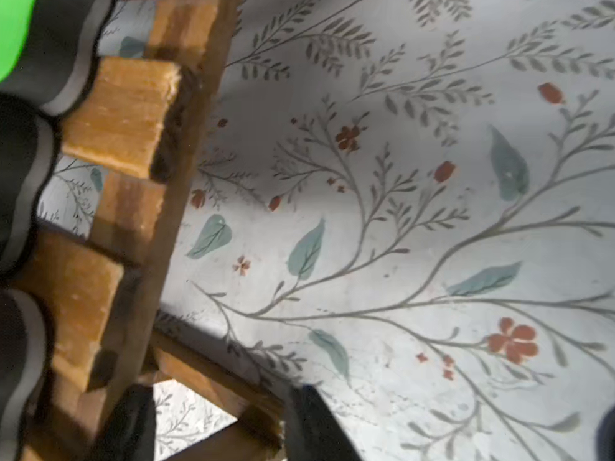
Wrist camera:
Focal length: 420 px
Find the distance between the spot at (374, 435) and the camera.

The depth is 21.0 centimetres.

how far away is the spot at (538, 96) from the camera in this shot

Around 20.0 centimetres.

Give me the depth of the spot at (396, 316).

Estimated at 21.1 centimetres.

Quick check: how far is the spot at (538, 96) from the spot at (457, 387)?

Approximately 12.1 centimetres.

